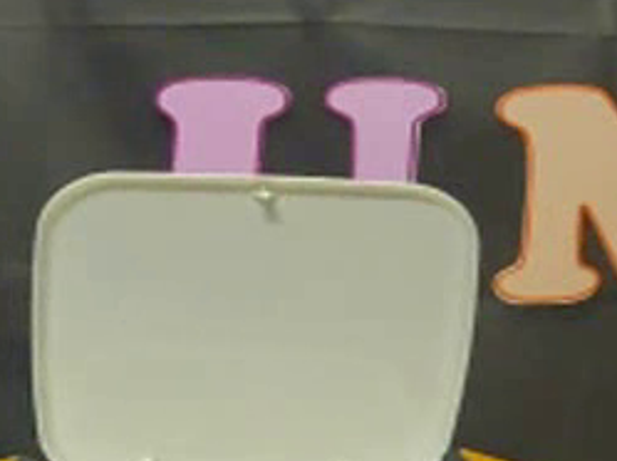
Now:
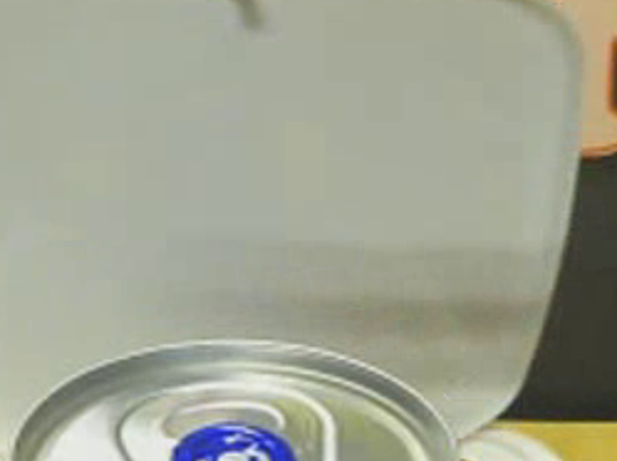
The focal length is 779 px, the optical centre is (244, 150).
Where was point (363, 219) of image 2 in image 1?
[333, 342]
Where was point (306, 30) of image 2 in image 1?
[309, 235]
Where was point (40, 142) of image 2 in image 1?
[139, 290]
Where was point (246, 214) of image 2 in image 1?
[262, 337]
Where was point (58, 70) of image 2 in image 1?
[152, 248]
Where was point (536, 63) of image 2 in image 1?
[443, 246]
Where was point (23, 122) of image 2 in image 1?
[130, 277]
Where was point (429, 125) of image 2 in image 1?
[375, 285]
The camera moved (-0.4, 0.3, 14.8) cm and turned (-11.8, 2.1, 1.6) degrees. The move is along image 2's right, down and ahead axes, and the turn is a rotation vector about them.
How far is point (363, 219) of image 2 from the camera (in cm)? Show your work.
Same point in image 1: (333, 342)
Lens distortion: too large to triangulate
Depth ≈ 22.5 cm
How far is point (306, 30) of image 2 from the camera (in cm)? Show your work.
Same point in image 1: (309, 235)
Lens distortion: too large to triangulate
Depth ≈ 21.1 cm
